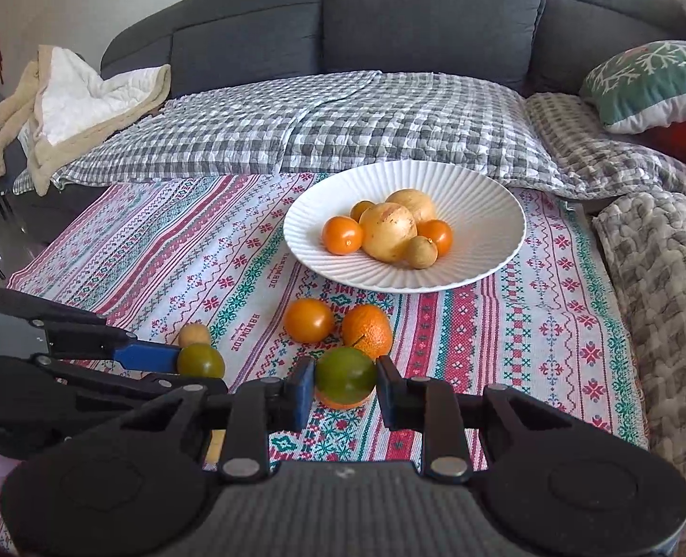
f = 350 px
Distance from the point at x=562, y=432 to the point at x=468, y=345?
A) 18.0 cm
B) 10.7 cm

A)

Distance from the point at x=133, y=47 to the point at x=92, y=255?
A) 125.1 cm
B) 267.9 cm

A)

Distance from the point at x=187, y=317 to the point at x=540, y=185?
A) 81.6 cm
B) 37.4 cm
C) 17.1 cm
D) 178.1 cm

B)

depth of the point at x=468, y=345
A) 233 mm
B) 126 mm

A)

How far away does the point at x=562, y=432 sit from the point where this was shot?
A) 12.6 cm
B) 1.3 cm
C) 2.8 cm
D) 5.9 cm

D)

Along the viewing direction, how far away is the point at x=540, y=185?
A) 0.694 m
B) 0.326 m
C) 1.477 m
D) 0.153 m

B)

